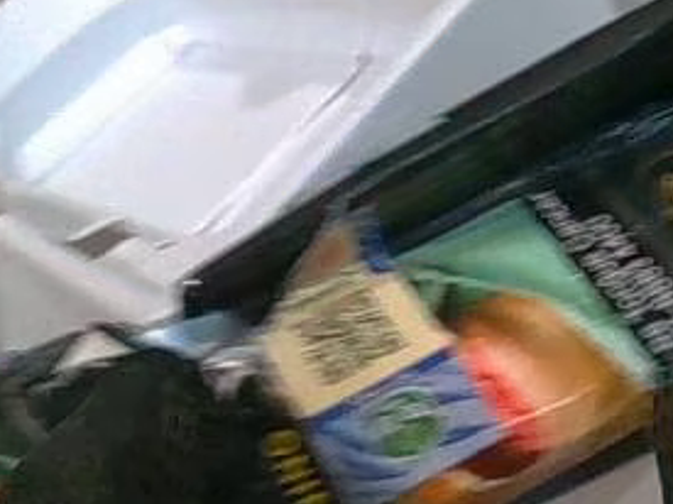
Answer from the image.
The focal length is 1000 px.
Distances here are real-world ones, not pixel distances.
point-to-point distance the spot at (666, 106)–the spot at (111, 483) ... 8 cm
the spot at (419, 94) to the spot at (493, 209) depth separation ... 3 cm
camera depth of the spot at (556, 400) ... 11 cm
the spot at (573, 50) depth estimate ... 12 cm
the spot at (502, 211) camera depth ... 12 cm
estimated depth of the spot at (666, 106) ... 12 cm
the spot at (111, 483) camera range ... 8 cm
